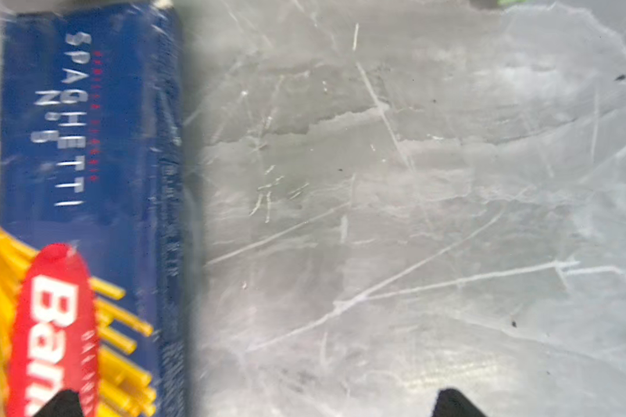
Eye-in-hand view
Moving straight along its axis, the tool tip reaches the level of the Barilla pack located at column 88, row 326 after 0.044 metres.
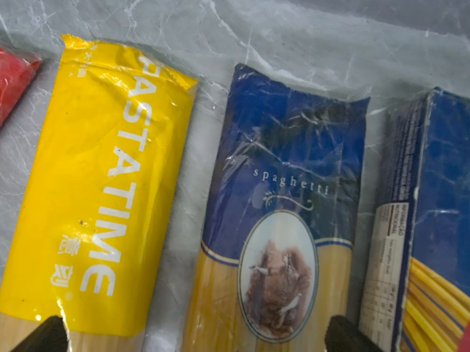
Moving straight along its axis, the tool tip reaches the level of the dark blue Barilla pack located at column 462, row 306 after 0.013 metres.
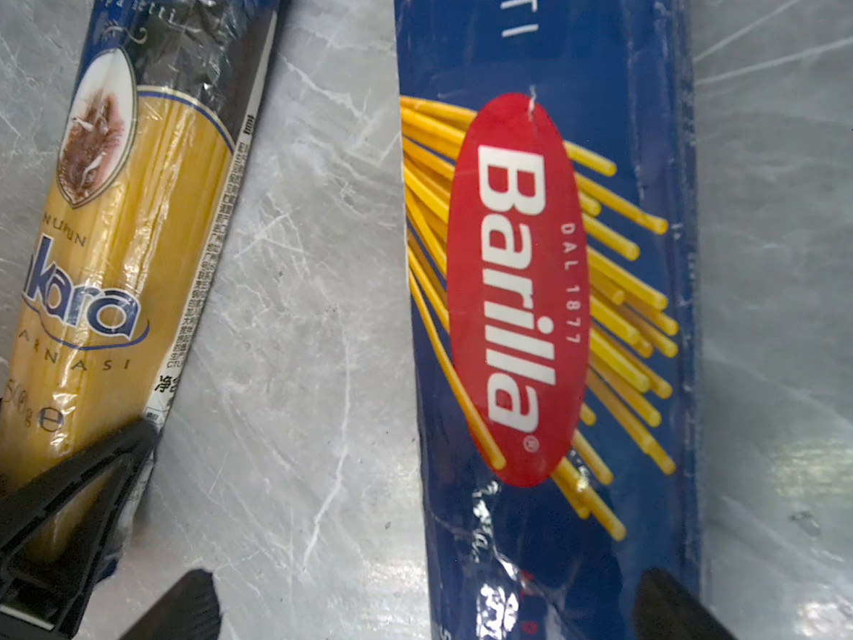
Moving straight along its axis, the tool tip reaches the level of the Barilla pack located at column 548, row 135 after 0.055 metres.
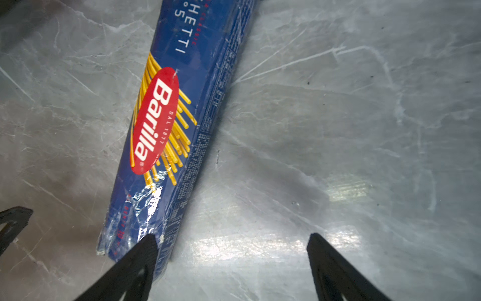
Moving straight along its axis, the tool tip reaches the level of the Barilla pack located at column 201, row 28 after 0.093 metres.
